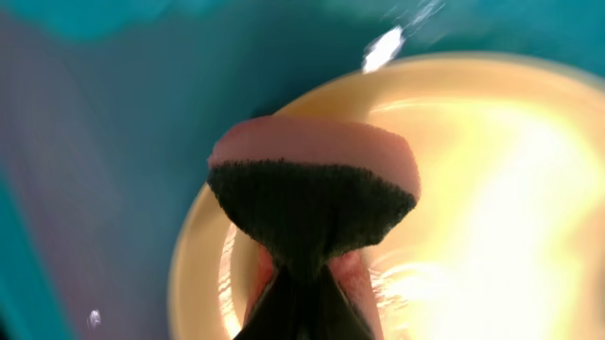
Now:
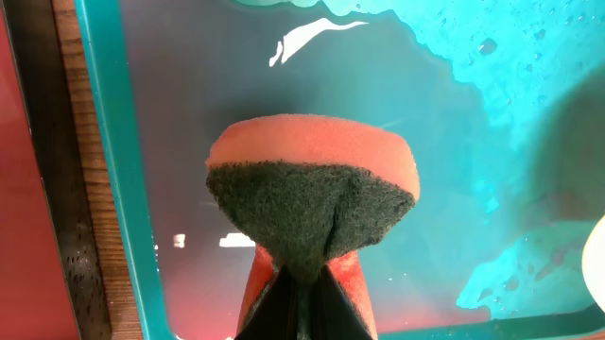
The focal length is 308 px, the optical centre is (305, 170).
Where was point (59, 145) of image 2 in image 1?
out of view
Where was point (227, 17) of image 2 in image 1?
[76, 65]
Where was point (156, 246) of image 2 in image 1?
out of view
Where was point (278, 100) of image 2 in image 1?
[166, 149]
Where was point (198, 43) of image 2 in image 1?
[57, 105]
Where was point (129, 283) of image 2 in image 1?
out of view
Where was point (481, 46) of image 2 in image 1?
out of view
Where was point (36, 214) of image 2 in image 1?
out of view
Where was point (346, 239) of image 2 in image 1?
moved
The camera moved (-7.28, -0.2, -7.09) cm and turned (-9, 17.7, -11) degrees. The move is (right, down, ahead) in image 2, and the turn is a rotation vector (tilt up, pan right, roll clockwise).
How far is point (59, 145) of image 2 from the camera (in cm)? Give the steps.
In image 1: out of view, so can't triangulate
Depth: about 14.3 cm
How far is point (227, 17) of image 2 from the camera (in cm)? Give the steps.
In image 1: (76, 65)
Lens distortion: small
Corrected for the turn = (76, 65) rotated by (9, -17.7, 11) degrees = (-117, -124)
Shift in x = -117 - 227 = -344 px
Pixels from centre = -117 - 305 = -422 px
Depth = (focal length * move right - pixels from centre * move ahead) / shift = (308 * (-7.28) - (-422) * (-7.09)) / (-344) = (-2242.24 - 2991.98) / (-344) = -5234.22 / (-344) = 15.2 cm
